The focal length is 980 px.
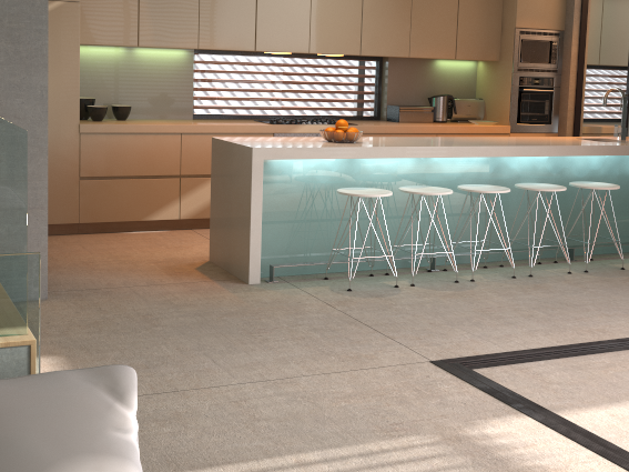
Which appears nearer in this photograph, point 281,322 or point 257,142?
point 281,322

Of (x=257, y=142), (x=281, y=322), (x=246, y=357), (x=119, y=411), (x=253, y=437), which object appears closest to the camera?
(x=119, y=411)

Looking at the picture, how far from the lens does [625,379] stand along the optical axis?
4.82m

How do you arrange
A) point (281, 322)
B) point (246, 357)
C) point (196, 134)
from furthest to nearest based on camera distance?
1. point (196, 134)
2. point (281, 322)
3. point (246, 357)

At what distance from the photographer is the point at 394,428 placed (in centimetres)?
403

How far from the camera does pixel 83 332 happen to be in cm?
524

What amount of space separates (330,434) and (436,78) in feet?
21.3

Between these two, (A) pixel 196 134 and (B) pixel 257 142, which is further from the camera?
(A) pixel 196 134

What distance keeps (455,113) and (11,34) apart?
523 centimetres

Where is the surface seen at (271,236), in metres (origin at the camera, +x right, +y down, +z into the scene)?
(-0.29, 0.00, 6.65)

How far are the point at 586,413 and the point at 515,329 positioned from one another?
129 cm

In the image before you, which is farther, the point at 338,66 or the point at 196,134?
the point at 338,66

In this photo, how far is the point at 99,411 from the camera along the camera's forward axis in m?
1.87

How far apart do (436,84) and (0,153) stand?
621cm

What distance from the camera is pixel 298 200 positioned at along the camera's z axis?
6.69 meters

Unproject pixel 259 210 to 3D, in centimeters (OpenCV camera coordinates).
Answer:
(-36, -17, 639)

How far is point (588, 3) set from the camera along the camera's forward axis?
9.58 meters

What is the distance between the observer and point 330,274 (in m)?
6.83

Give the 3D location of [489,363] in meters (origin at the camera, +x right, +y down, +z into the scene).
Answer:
(0.88, 0.64, 4.93)

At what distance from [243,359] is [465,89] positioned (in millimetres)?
5884

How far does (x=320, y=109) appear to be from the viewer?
9.54 meters

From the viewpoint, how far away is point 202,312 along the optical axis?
225 inches

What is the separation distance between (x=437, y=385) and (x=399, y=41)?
17.3ft
